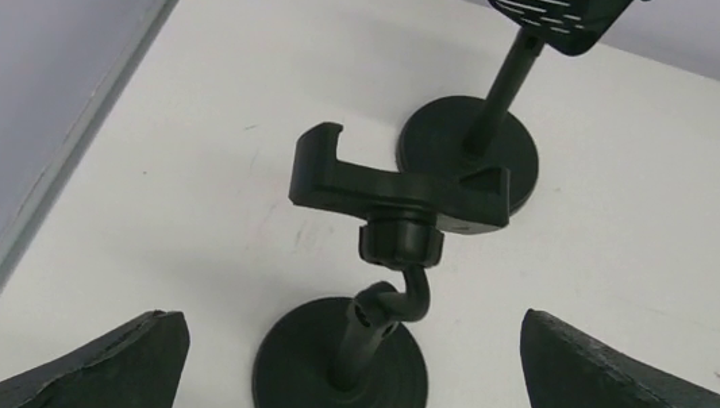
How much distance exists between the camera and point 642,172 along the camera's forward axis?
0.49 meters

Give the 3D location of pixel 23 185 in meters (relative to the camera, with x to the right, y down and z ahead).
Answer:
(-0.245, -0.013, 0.425)

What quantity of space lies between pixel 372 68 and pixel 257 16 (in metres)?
0.11

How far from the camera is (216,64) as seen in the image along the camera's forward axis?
0.50 m

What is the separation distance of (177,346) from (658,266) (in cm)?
41.0

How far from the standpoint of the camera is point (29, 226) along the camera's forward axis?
0.41 meters

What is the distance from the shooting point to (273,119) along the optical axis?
1.561ft

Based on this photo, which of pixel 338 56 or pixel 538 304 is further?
pixel 338 56

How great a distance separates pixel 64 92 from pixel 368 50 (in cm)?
25.1

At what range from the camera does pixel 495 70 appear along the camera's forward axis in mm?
532

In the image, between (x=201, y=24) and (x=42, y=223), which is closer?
(x=42, y=223)

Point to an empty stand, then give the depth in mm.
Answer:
[396,241], 200 mm

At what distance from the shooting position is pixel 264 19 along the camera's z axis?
1.746 feet

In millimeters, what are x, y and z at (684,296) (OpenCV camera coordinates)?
(244, 70, 437)

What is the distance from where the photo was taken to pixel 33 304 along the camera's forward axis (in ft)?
1.23

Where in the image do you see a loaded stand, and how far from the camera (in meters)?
(511, 72), 0.378 meters

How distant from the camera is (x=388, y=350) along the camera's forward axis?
37.3 centimetres

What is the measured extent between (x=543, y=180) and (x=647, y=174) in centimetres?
9.4
